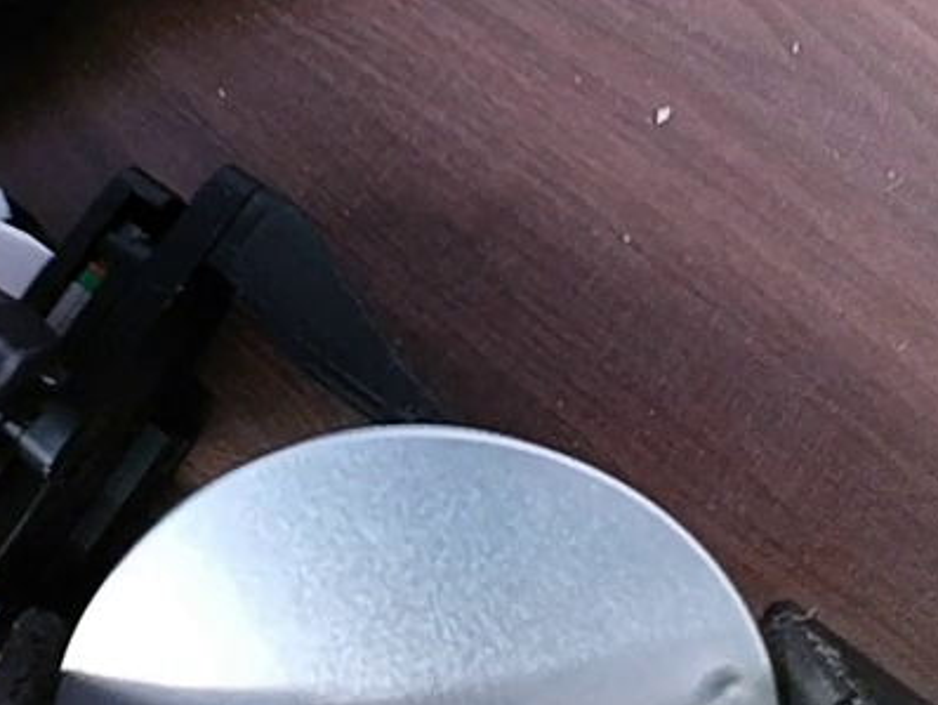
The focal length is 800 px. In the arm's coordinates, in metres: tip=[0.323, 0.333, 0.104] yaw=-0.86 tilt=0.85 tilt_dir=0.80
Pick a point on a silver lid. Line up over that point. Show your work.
Silver lid: pixel (394, 618)
Going straight down, the gripper lands at: (410, 666)
Error right in the image ≈ 0.001 m
Error up in the image ≈ 0.007 m
Image right, in the arm's axes = (cos(yaw), sin(yaw)) = (cos(-0.86), sin(-0.86)) = (0.652, -0.758)
Image up, in the arm's axes = (-sin(yaw), cos(yaw)) = (0.758, 0.652)
Move = error right × image right + error up × image up = 0.001 × (0.652, -0.758) + 0.007 × (0.758, 0.652) = (0.006, 0.004) m
New position = tip + move = (0.323, 0.333) + (0.006, 0.004) = (0.329, 0.337) m
Distance to move = √(0.006² + 0.004²) = 0.007 m
Lined up before the move (within 0.02 m)? 0.007 < 0.02, so yes
